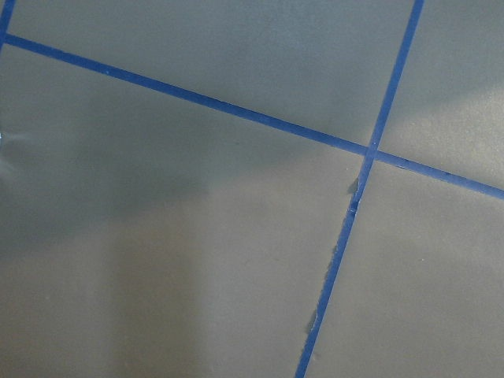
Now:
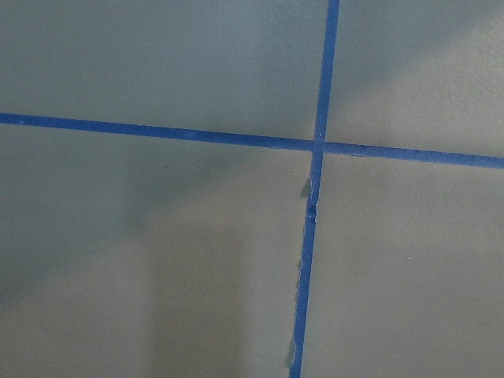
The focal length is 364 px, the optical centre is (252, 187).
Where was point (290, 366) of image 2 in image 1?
[308, 332]
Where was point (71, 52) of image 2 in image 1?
[167, 17]
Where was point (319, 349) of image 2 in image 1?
[335, 321]
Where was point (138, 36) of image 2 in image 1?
[234, 19]
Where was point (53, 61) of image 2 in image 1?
[149, 22]
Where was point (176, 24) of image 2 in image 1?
[270, 16]
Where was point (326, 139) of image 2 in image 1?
[378, 148]
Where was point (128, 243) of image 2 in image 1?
[188, 204]
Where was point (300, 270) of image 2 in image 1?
[333, 254]
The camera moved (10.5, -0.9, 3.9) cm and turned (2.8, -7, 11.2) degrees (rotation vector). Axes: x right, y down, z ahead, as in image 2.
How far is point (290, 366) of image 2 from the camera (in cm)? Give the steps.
In image 1: (308, 332)
Lens distortion: small
Without the rotation = (308, 332) rotated by (-2.8, 7, -11.2) degrees = (387, 339)
Disparity in x = 387 - 290 = 97 px
Pixels from centre = 387 - 252 = 135 px
Depth = (focal length * move right - pixels from centre * move ahead) / disparity = (364 * 10.5 - 135 * 3.9) / 97 = (3822 - 526.5) / 97 = 3295.5 / 97 = 34.0 cm
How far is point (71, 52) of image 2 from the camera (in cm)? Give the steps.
In image 1: (167, 17)
Lens distortion: small
Without the rotation = (167, 17) rotated by (-2.8, 7, -11.2) degrees = (186, 57)
Disparity in x = 186 - 71 = 115 px
Pixels from centre = 186 - 252 = -66 px
Depth = (focal length * move right - pixels from centre * move ahead) / disparity = (364 * 10.5 - (-66) * 3.9) / 115 = (3822 - (-257.4)) / 115 = 4079.4 / 115 = 35.5 cm
